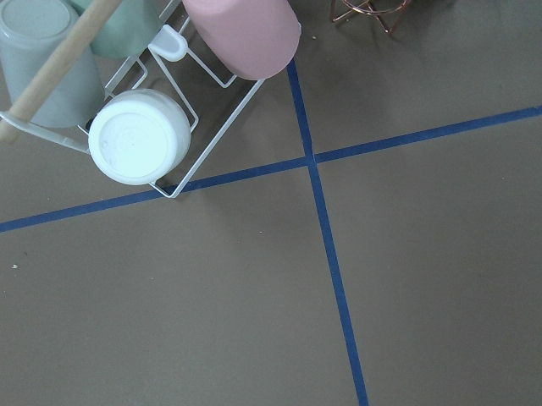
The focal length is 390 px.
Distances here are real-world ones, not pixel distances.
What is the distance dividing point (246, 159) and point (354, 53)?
6.24 inches

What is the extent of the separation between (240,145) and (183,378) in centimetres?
25.4

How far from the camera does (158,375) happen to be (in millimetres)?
416

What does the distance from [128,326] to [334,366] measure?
0.22 meters

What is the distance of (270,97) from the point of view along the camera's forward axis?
1.368 ft

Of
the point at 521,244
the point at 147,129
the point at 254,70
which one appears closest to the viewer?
the point at 147,129

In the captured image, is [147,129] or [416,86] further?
[416,86]

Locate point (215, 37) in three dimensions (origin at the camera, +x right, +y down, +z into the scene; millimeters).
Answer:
(-41, -123, 289)

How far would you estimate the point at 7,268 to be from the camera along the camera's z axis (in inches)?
16.98

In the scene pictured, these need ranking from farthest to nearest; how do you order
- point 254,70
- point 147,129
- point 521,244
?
point 521,244, point 254,70, point 147,129

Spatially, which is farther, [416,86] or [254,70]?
[416,86]

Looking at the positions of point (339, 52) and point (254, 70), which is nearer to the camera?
point (254, 70)

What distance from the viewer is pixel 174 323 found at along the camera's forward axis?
0.42 meters

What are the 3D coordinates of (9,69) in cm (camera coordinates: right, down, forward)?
(-18.6, -9.7, 27.9)

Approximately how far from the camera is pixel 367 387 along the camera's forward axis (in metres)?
0.40

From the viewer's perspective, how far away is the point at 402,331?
40.0cm

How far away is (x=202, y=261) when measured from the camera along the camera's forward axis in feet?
1.37

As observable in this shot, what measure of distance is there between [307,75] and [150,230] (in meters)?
0.23

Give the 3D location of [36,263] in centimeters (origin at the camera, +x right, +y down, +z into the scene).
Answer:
(-25.6, 6.4, 42.9)

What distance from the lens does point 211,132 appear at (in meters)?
0.42

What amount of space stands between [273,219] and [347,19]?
0.736ft

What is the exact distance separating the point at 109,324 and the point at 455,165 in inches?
15.68

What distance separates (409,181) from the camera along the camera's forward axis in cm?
40.5
